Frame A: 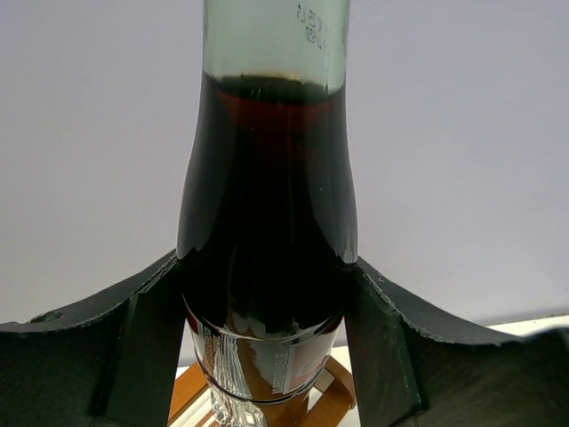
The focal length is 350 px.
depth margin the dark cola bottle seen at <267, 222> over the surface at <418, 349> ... 2.8cm
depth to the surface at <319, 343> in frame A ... 12.8cm
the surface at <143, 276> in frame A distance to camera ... 10.8cm
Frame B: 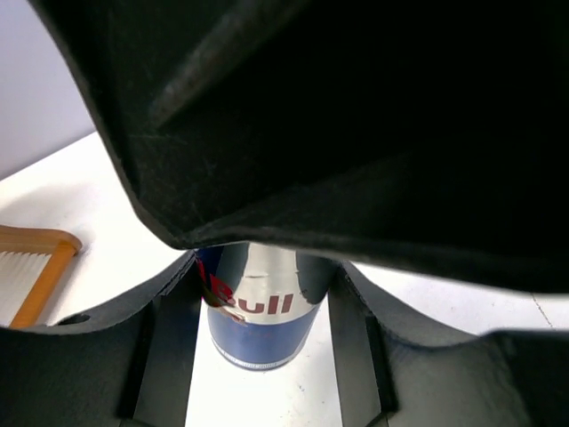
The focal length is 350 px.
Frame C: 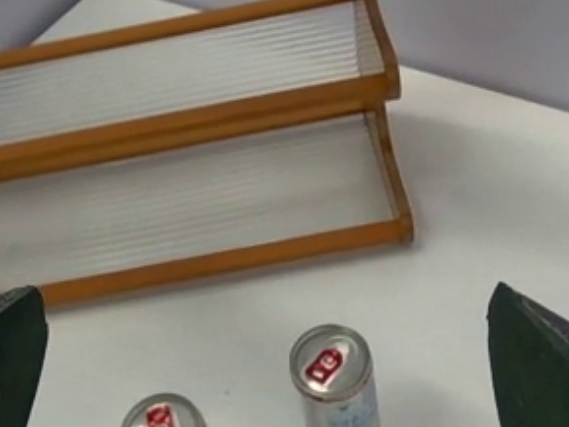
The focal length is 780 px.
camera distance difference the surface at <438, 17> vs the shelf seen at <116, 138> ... 18.0cm
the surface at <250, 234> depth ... 72.7cm
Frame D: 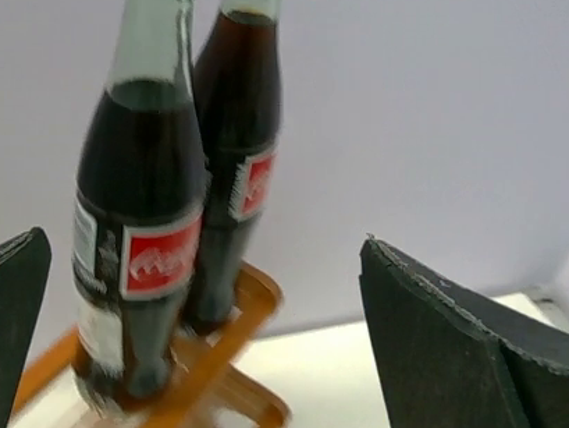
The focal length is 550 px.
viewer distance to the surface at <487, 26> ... 57.3cm
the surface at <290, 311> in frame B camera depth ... 12.4cm
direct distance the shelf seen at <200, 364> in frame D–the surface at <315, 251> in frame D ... 34.0cm
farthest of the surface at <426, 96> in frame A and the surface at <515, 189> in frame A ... the surface at <515, 189> in frame A
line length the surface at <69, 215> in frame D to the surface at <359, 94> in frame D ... 31.8cm
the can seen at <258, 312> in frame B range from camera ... 12.3cm
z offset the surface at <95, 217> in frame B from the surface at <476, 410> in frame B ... 41.7cm
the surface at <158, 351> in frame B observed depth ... 8.6cm
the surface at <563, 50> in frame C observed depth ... 73.4cm
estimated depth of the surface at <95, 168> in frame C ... 81.3cm
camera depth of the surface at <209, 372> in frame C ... 64.0cm
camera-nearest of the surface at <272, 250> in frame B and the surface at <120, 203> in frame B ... the surface at <272, 250> in frame B
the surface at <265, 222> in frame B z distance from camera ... 5.3cm
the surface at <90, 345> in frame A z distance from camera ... 6.7cm
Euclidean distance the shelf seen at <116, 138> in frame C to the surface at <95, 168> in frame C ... 21.7cm
